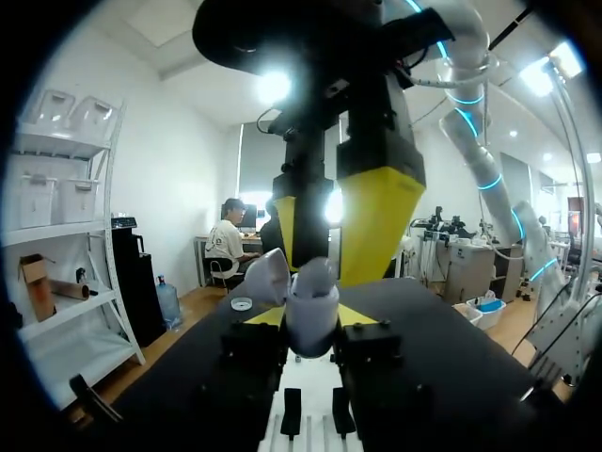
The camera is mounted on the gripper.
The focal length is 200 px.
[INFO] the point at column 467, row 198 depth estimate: 251.4 cm
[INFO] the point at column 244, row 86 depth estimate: 177.7 cm
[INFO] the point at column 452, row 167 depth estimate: 250.4 cm
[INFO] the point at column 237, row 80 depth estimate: 164.0 cm
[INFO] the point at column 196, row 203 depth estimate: 232.5 cm
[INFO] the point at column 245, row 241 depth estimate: 203.9 cm
